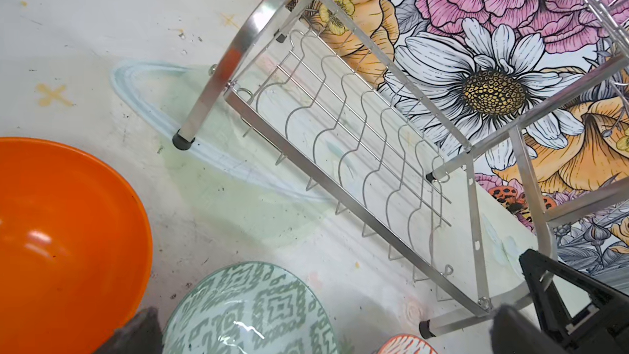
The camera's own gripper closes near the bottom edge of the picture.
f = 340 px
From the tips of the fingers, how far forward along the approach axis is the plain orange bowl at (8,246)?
0.083 m
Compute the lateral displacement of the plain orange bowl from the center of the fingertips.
0.177 m left
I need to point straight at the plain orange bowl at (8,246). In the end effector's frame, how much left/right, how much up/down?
0.177 m left and 0.048 m down
